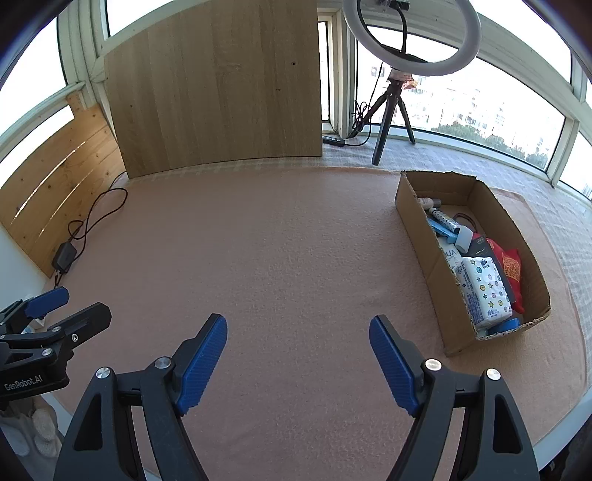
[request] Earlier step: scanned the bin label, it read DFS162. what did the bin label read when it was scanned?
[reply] The bin label read DFS162.
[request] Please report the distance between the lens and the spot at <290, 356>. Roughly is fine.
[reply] The spot at <290, 356> has a depth from the camera of 22 cm.
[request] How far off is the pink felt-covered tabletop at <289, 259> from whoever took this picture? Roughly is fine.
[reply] The pink felt-covered tabletop at <289, 259> lies at roughly 30 cm from the camera.
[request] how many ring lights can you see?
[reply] just one
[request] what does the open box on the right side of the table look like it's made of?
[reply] brown cardboard
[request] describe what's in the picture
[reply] A wide-angle view of a table with a pinkish-brown cover by some curved windows, with a box of assorted items on the right, a ring light and tripod at the back, and black gripper fingers with blue pads in front.
